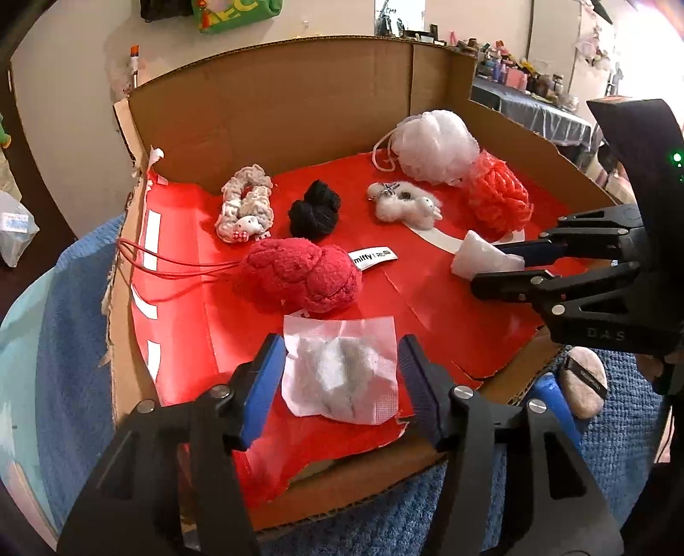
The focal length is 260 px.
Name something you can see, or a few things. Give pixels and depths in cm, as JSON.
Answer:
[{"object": "white gauze pouch", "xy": [342, 372], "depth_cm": 12.2}]

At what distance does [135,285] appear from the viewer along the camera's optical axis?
109 mm

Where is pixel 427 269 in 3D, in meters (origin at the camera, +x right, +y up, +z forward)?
(0.059, 0.003, 0.172)

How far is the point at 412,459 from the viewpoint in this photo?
0.076 metres

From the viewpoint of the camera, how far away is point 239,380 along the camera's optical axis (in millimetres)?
83

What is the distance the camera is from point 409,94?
24.3cm

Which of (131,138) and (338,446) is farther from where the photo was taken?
(131,138)

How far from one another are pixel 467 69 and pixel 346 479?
0.378 m

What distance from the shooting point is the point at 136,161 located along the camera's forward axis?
144 mm

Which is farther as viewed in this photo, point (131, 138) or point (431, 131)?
point (431, 131)

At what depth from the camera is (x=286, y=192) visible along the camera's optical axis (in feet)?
0.766

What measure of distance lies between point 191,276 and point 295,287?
0.070m

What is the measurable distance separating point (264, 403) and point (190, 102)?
0.735ft

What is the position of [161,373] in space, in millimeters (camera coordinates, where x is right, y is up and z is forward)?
(-84, -48, 98)

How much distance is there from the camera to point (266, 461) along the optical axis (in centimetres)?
9.3

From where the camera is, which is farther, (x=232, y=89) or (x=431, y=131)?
(x=431, y=131)

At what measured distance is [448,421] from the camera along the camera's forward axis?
0.211 ft
